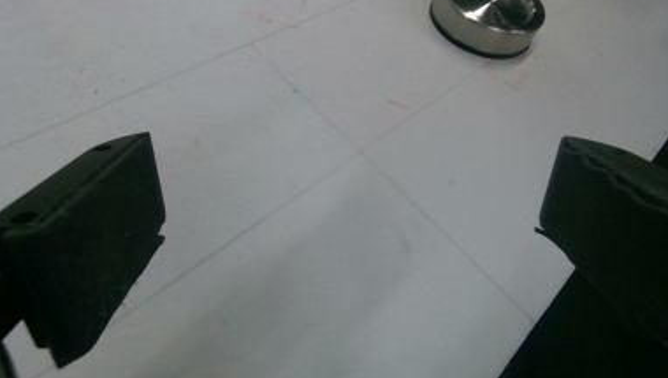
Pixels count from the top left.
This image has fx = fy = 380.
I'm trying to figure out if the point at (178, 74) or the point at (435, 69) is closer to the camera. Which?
The point at (178, 74)

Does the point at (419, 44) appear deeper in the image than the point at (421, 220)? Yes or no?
Yes

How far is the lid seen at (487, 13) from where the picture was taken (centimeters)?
24.1 cm

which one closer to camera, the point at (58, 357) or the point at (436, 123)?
The point at (58, 357)

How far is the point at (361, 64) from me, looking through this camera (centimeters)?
22.3 cm

